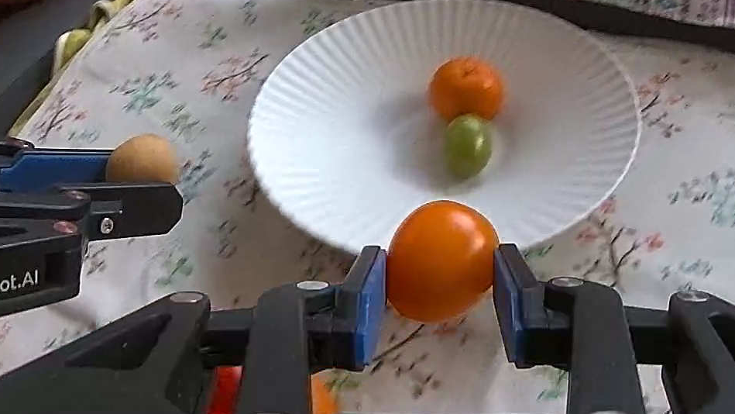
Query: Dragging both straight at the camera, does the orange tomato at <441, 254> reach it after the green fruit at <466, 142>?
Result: no
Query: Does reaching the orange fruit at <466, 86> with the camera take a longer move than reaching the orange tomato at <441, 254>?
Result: yes
